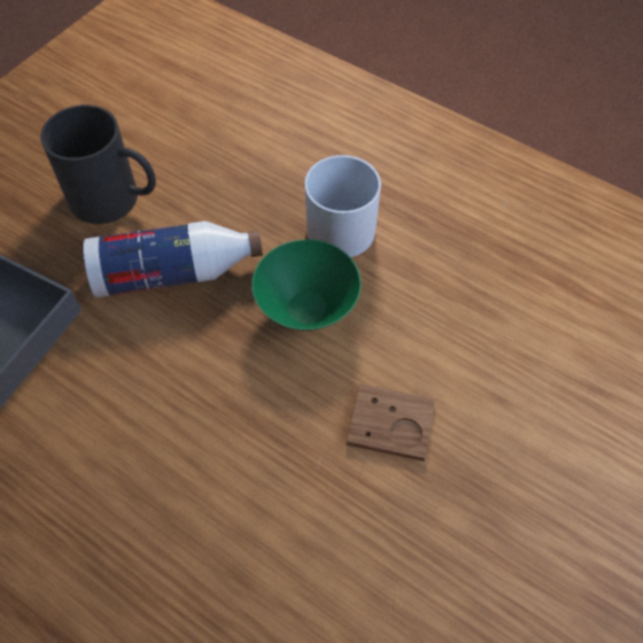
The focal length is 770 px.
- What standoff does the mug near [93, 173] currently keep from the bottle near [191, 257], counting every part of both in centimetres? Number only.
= 5.6
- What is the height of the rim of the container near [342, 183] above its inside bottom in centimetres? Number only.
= 7.5
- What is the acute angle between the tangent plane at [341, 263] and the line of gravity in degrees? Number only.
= 31
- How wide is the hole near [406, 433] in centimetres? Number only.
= 3.4
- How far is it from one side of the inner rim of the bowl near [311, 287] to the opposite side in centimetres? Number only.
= 11.3
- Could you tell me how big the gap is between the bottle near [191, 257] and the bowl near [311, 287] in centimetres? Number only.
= 1.9
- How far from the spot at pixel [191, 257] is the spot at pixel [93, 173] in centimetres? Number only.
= 14.9
